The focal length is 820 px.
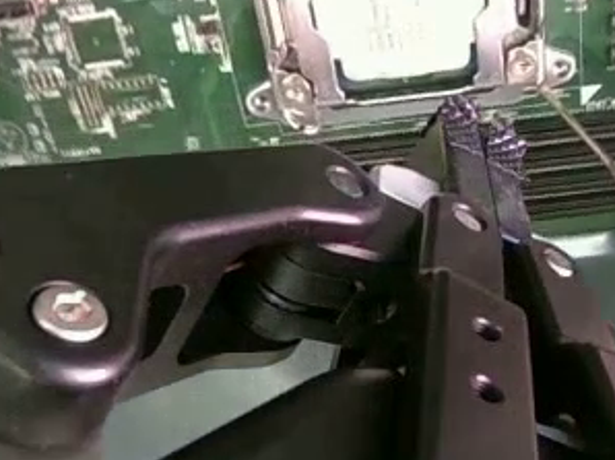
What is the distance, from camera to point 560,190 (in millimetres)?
267

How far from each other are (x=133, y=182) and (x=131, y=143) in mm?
185

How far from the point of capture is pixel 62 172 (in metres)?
0.090

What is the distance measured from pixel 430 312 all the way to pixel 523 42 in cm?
16.9

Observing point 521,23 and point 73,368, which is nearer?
point 73,368

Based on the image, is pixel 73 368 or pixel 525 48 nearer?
pixel 73 368

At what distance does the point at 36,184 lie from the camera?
8.7cm

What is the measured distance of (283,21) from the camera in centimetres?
24.0

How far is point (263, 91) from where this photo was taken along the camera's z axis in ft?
0.849

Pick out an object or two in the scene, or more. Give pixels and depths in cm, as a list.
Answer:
- thin lever (609,163): 25.7 cm
- cpu (401,7): 23.2 cm
- cover (273,34): 24.1 cm

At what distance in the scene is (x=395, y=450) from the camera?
77mm

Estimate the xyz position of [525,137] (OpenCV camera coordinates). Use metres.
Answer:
(0.070, -0.030, 0.256)

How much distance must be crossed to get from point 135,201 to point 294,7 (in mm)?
158

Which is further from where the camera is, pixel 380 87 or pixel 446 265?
pixel 380 87

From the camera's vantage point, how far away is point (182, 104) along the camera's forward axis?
0.264 meters

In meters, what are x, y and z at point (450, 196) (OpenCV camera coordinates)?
(0.022, -0.005, 0.122)

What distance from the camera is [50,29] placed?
25.4cm

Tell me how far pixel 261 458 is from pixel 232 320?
0.126 feet
